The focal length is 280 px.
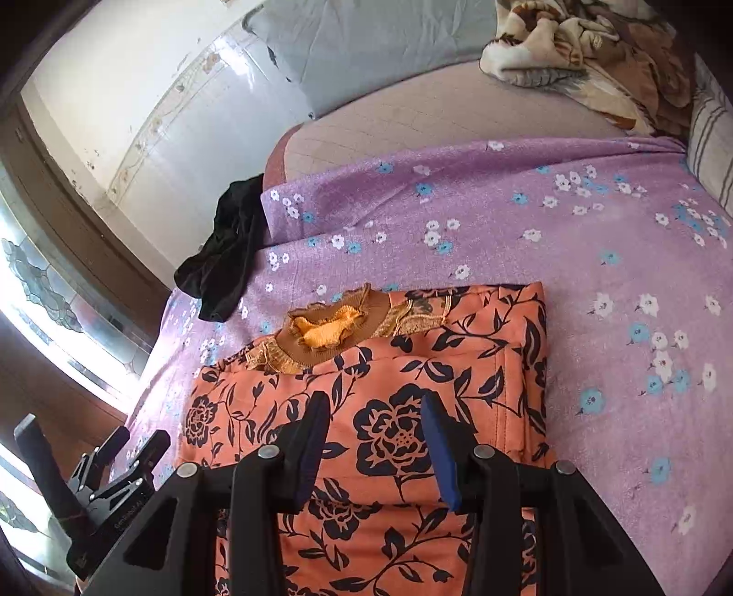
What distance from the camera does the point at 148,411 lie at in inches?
18.46

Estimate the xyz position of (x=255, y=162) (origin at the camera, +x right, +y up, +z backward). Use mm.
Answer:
(-706, 976, -1401)

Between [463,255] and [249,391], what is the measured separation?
30.4cm

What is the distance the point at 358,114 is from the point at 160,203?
970 millimetres

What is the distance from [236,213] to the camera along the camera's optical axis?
608 millimetres

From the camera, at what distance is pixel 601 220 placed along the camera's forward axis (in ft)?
0.776

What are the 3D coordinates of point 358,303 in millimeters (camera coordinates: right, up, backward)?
(-15, 23, -327)

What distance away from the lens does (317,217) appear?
469 mm

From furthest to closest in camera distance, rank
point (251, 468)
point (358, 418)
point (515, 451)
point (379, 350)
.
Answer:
point (379, 350), point (358, 418), point (515, 451), point (251, 468)

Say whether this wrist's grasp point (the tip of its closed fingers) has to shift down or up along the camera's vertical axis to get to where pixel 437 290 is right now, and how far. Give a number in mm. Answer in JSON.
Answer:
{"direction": "up", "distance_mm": 71}

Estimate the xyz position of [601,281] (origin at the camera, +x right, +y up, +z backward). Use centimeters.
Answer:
(22.6, 4.1, -20.6)

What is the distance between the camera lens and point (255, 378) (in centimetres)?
31.9

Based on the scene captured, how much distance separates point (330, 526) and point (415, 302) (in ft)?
0.765

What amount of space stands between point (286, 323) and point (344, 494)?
24.2 centimetres

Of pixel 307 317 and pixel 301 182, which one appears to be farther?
pixel 301 182

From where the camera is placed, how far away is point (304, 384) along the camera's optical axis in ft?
0.913

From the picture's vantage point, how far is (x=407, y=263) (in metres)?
0.352

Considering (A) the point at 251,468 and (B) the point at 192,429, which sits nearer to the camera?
(A) the point at 251,468

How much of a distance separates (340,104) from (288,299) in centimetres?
40.0

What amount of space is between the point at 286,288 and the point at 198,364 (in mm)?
231

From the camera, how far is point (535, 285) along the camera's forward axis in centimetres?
21.6

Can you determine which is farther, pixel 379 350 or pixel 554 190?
pixel 554 190

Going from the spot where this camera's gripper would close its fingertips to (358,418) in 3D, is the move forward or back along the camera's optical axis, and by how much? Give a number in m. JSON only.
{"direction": "forward", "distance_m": 0.087}

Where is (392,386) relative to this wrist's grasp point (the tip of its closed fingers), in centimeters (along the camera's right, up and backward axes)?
(1.5, -1.4, -9.3)

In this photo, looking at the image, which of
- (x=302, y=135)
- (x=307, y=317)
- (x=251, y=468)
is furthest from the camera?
(x=302, y=135)

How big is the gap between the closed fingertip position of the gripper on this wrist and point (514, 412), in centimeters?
10.1

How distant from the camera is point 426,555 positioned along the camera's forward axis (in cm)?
14.4
